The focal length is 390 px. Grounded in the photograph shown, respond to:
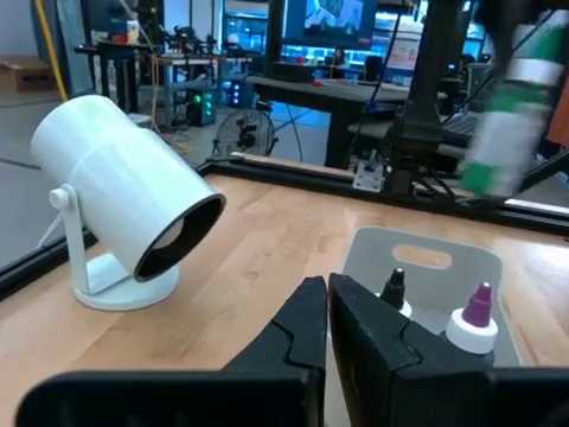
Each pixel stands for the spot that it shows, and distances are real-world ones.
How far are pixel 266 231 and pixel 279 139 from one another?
3162 millimetres

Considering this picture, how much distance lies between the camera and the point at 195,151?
3465 millimetres

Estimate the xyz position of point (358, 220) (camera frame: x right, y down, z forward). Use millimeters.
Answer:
(120, 11, 625)

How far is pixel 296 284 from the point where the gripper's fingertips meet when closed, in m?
0.33

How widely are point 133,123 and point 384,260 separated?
28.5 cm

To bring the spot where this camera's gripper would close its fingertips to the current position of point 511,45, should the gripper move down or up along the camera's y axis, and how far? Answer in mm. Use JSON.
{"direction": "up", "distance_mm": 136}

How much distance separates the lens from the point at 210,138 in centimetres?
393.6

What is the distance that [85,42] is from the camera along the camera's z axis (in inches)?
162.62

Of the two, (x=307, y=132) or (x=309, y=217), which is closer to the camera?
(x=309, y=217)

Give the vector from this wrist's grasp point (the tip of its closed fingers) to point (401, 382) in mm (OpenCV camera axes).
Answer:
(7, 5, -52)

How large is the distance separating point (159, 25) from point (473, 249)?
4247mm

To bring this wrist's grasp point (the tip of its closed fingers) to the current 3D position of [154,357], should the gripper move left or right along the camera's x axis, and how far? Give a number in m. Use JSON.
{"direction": "left", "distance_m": 0.119}

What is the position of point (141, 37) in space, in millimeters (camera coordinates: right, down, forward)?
(-1434, -1766, 3862)

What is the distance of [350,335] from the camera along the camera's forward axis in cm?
8.3

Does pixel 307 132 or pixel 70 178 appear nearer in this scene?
pixel 70 178

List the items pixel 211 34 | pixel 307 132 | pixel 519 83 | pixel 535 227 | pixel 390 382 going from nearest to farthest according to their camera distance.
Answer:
pixel 390 382
pixel 519 83
pixel 535 227
pixel 307 132
pixel 211 34

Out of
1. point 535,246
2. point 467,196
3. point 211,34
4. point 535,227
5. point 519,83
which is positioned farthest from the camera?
point 211,34

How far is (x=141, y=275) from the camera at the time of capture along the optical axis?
33.8cm

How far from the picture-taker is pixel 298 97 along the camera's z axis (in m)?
1.21

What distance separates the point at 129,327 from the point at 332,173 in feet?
1.82

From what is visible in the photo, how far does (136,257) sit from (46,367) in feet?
0.35

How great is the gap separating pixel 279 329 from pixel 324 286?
0.03 m

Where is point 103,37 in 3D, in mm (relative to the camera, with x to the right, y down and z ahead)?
(-1859, -1809, 3952)

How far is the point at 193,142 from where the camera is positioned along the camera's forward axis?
3733 millimetres

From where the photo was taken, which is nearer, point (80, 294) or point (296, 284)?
point (80, 294)

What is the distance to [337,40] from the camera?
4.337 feet

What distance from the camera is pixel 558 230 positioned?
650 mm
